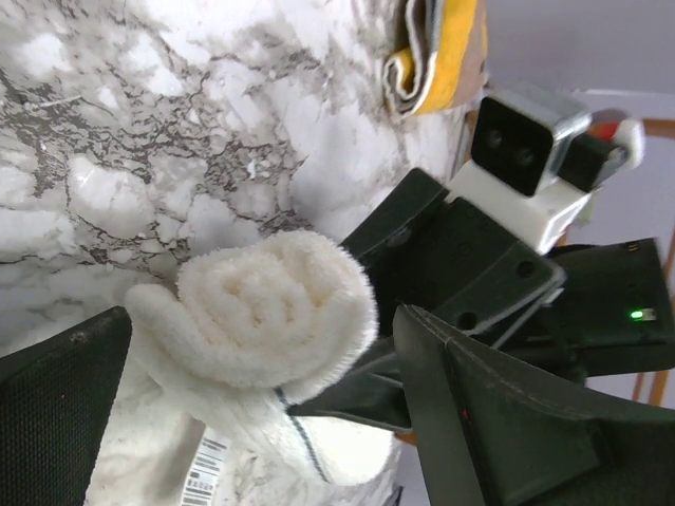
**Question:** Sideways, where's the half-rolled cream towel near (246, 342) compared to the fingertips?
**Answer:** 0.5 cm to the left

